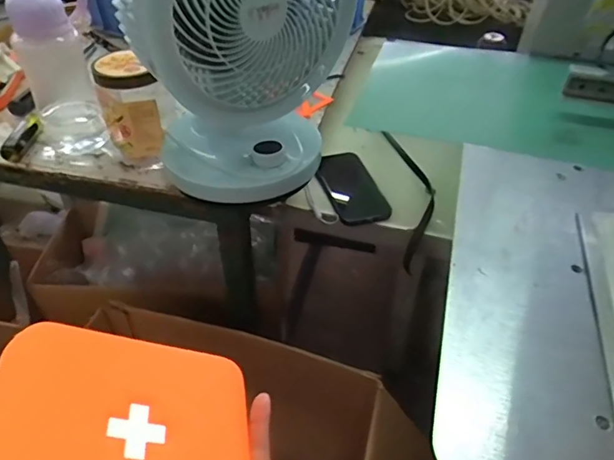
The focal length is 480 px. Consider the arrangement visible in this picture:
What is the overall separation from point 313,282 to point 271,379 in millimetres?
785

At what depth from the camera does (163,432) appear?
0.337 m

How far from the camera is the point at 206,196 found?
21.15 inches

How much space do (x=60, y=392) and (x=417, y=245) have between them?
17.92 inches

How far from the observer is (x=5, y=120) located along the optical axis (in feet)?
2.245

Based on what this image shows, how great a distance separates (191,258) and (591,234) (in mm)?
651

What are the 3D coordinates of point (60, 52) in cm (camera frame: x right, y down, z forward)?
(-28.7, -20.7, 56.2)

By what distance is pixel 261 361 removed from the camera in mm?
709

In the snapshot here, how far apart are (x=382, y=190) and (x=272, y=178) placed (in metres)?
0.197

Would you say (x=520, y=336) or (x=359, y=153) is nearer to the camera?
(x=520, y=336)

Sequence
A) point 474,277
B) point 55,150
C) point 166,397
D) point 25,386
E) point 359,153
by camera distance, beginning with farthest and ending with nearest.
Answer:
point 359,153, point 55,150, point 474,277, point 166,397, point 25,386

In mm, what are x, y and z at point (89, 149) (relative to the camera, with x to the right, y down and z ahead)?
(-285, -105, 632)

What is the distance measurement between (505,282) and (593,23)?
0.479 meters

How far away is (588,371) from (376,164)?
1.434ft

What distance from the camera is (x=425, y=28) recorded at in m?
1.090

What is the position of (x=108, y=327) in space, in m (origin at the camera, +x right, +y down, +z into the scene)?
(-0.298, 0.146, 0.723)

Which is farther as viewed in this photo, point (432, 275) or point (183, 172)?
point (432, 275)

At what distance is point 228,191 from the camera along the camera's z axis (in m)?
0.530

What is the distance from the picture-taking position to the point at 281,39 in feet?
1.562

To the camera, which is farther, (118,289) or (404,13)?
(404,13)

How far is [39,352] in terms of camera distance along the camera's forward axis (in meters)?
0.329

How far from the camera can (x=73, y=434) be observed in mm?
300

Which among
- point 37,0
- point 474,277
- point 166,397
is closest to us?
point 166,397
